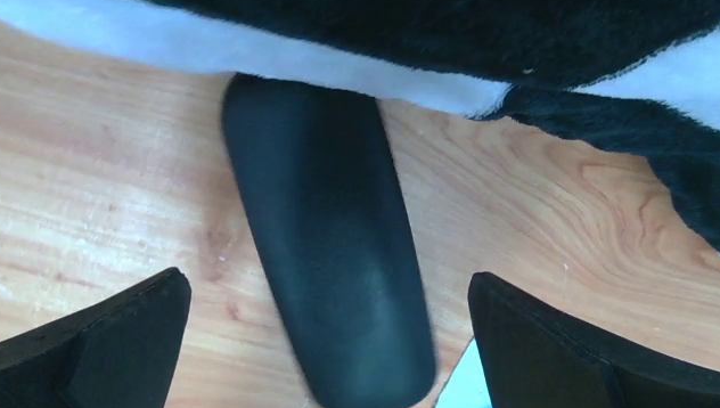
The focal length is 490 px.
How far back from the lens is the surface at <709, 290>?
approximately 26.6 cm
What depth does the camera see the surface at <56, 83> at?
approximately 18.6 cm
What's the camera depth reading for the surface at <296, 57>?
approximately 12.1 cm
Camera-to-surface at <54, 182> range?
approximately 19.5 cm
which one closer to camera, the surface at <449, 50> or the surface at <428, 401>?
the surface at <449, 50>
